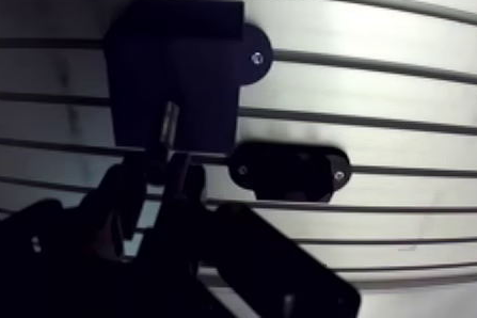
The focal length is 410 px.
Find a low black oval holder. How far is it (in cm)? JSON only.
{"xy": [288, 172], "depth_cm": 33.0}
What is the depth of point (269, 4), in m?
0.265
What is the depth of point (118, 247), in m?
0.138
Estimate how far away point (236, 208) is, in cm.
12.9
